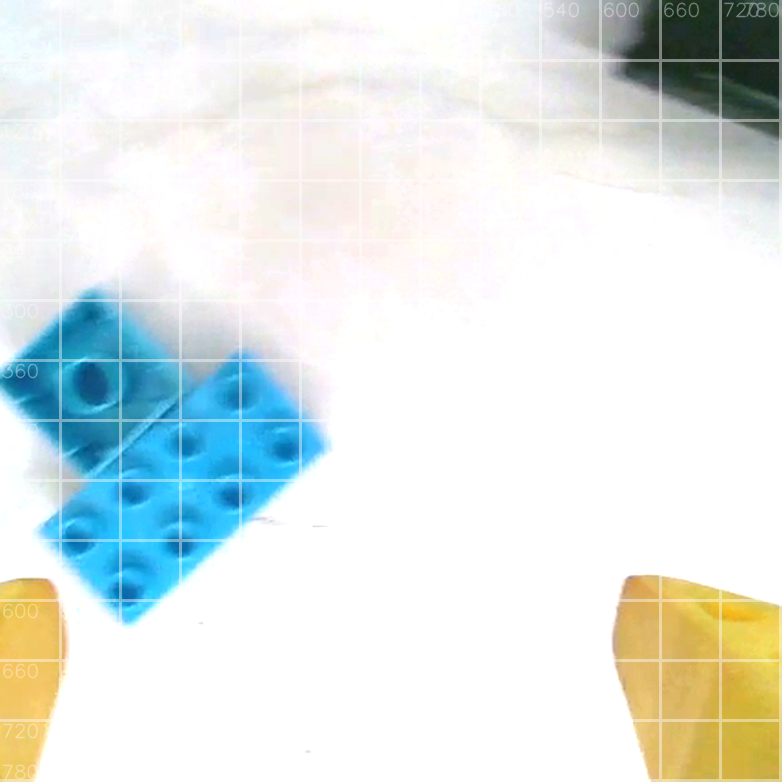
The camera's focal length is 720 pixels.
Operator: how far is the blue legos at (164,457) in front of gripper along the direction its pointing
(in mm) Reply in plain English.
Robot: Measured along the approach axis, the fingertips are short of the blue legos at (164,457) by 68 millimeters.
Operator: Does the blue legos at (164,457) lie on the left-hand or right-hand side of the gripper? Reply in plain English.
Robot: Aligning the TCP with the blue legos at (164,457) requires a shift to the left.
